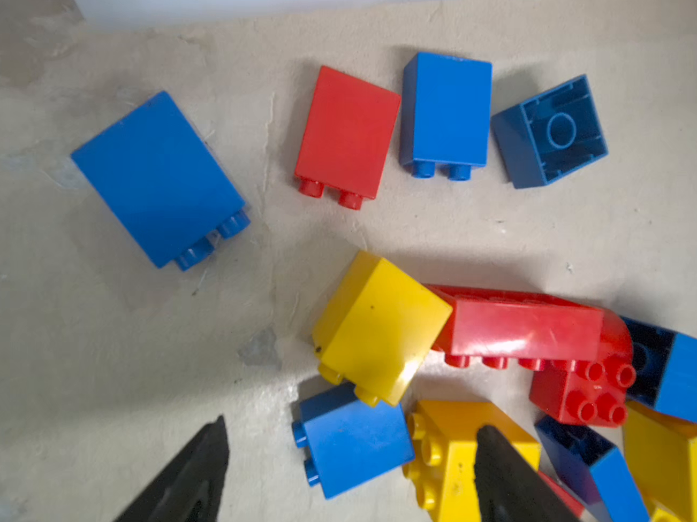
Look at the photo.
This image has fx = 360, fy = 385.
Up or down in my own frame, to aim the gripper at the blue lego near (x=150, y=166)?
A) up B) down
A
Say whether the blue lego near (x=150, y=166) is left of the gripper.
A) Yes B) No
A
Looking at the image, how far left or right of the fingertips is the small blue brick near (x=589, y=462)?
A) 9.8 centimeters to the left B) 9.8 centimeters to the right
B
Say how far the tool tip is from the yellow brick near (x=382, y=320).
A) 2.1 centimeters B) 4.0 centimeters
B
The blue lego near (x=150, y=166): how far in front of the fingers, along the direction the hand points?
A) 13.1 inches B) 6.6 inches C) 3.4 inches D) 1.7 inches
D
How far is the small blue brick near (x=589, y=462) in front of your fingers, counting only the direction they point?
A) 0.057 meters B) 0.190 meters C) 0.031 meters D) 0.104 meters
C
